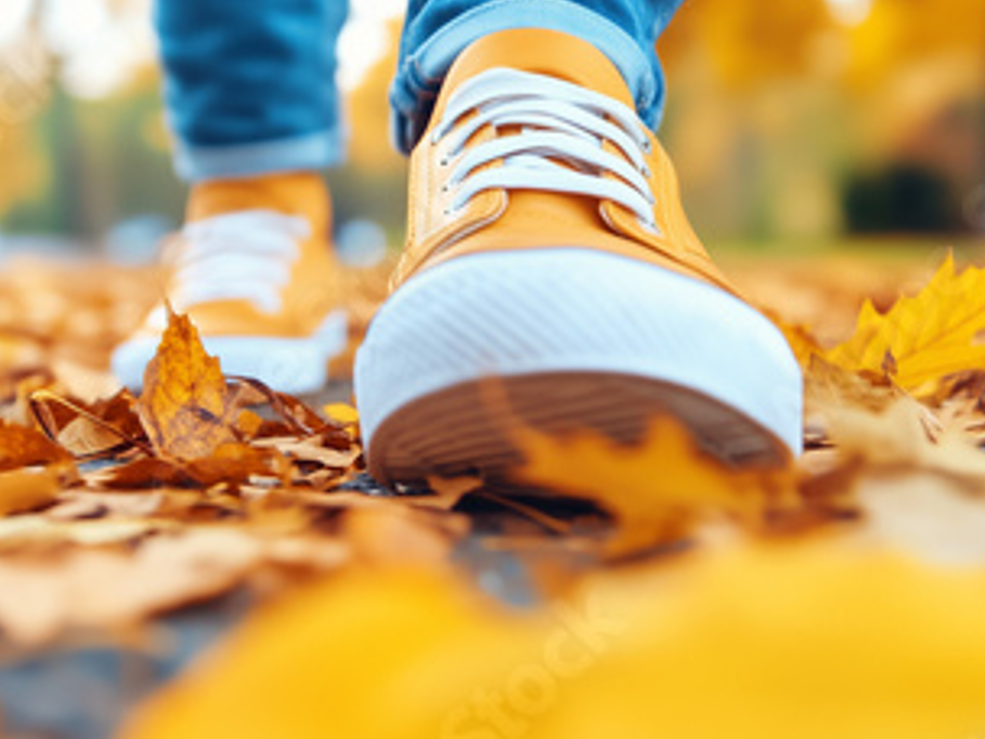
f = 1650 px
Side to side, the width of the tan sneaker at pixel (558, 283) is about 3.8 in.
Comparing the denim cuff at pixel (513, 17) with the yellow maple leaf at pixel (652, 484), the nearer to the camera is the yellow maple leaf.
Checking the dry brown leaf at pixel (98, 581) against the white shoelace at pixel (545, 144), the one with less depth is the dry brown leaf.
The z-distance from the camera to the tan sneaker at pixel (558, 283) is 16.4 in.
